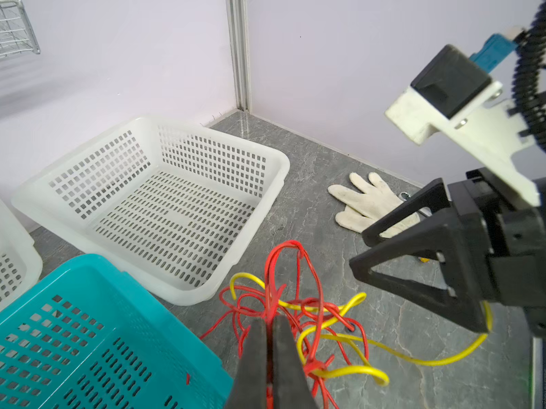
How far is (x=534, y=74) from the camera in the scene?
111 mm

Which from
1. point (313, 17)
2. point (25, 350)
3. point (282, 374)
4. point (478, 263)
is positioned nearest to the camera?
point (282, 374)

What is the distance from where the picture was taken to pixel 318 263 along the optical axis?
373 millimetres

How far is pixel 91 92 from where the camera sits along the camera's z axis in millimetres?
423

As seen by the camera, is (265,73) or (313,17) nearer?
(313,17)

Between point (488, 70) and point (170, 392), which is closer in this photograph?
point (488, 70)

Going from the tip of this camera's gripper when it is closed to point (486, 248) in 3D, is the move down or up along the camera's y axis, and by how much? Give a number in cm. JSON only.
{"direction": "up", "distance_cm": 2.9}

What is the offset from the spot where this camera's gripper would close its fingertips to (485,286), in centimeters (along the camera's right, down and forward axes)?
(11.6, -0.9, 3.1)

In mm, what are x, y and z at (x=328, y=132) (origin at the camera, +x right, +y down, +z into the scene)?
(150, -183, 626)

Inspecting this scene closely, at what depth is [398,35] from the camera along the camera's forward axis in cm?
43.1

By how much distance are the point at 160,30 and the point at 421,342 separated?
68.8cm

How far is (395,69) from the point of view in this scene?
462 mm

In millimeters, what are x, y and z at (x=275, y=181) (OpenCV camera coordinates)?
(3, -32, 339)

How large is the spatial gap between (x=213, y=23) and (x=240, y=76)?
142 millimetres

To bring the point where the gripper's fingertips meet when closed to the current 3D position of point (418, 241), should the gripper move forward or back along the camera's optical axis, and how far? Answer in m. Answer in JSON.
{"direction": "forward", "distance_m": 0.046}

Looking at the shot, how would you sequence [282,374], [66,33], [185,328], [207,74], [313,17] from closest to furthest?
[282,374] → [185,328] → [66,33] → [313,17] → [207,74]

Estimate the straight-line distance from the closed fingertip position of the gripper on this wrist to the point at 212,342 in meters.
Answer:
0.246

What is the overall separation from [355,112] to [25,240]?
0.625m

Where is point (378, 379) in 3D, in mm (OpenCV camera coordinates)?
(98, 154, 222)

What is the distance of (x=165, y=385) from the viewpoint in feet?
0.861

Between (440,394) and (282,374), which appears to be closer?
(282,374)

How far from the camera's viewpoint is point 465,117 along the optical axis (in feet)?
0.422

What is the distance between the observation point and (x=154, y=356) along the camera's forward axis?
0.274 metres

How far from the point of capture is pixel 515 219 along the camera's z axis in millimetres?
115

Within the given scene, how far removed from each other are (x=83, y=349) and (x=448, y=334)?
0.461 meters

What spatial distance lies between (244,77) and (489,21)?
0.529 m

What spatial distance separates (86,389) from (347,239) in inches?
15.71
